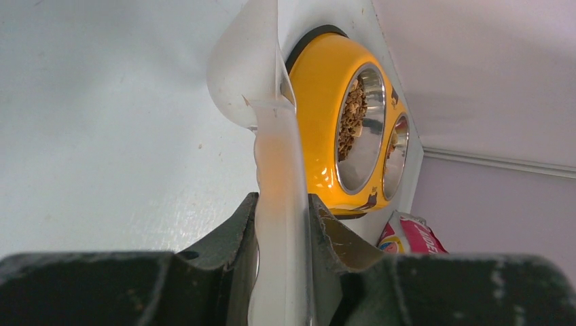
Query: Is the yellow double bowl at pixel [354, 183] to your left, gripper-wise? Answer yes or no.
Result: No.
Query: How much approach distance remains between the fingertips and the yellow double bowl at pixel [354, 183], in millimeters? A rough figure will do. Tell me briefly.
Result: 118 millimeters in the pointing direction.
